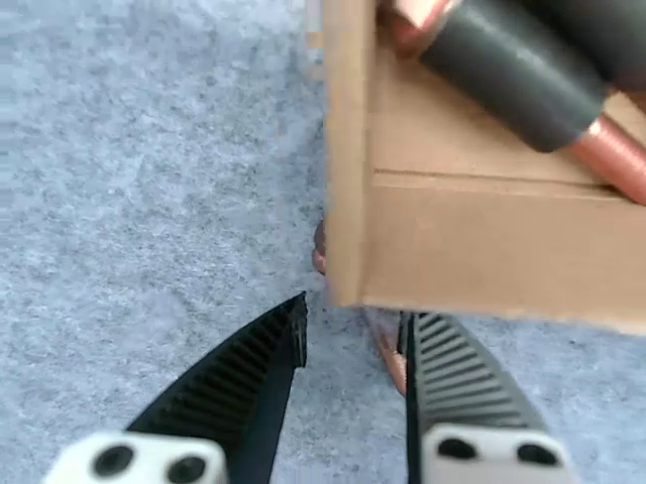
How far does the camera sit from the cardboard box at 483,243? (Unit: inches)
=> 3.5 inches
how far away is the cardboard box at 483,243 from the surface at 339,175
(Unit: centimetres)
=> 4.1 centimetres
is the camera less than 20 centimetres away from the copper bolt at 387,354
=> yes
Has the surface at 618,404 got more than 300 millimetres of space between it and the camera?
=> no
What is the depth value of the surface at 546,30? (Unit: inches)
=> 3.2 inches
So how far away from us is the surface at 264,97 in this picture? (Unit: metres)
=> 0.110 metres
